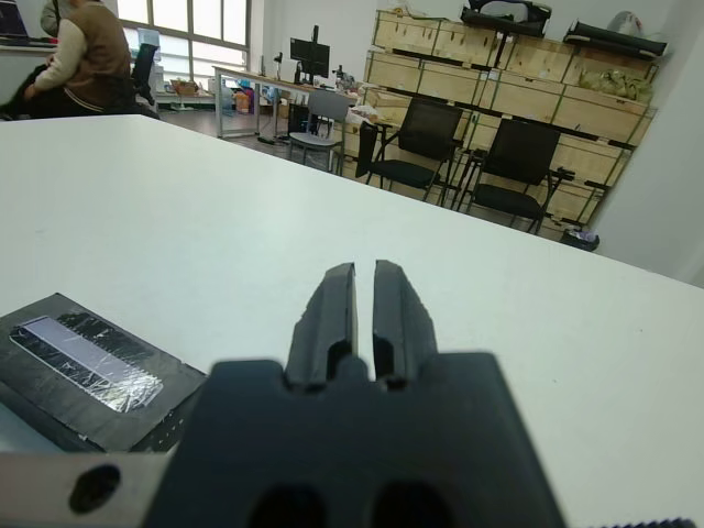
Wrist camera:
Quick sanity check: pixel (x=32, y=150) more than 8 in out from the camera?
yes

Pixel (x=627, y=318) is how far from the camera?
around 0.387 m

